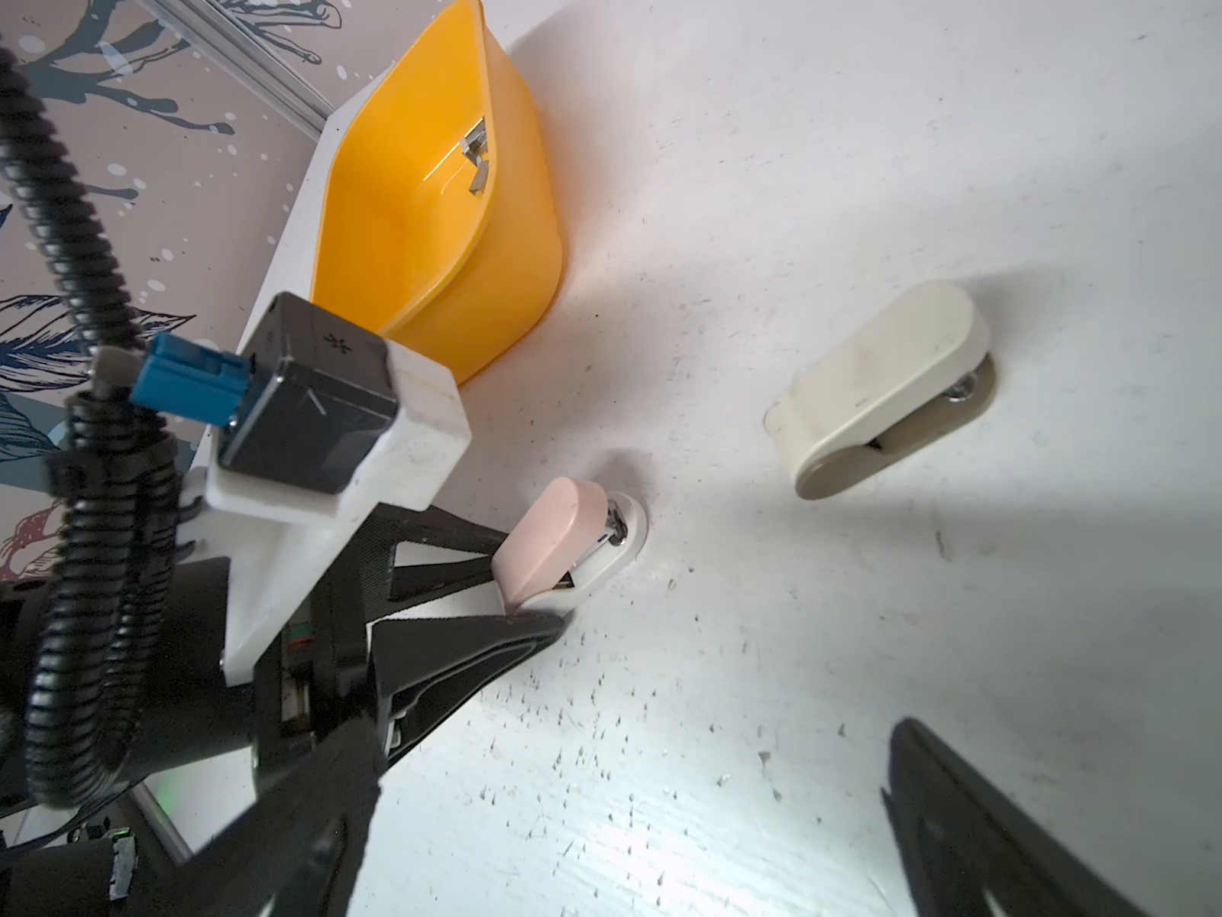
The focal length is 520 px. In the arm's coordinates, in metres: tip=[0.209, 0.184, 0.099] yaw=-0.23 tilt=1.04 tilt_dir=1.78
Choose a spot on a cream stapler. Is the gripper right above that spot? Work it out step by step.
Cream stapler: pixel (887, 374)
Going straight down, the gripper lands at: (791, 727)
Error right in the image ≈ 0.051 m
Error up in the image ≈ 0.082 m
Image right, in the arm's axes = (cos(yaw), sin(yaw)) = (cos(-0.23), sin(-0.23)) = (0.974, -0.228)
Image up, in the arm's axes = (-sin(yaw), cos(yaw)) = (0.228, 0.974)
Move = error right × image right + error up × image up = 0.051 × (0.974, -0.228) + 0.082 × (0.228, 0.974) = (0.068, 0.068) m
Target = tip + move = (0.209, 0.184) + (0.068, 0.068) = (0.277, 0.252) m
Distance to move = √(0.068² + 0.068²) = 0.096 m
Lined up (within 0.02 m)? 0.096 ≥ 0.02, so no
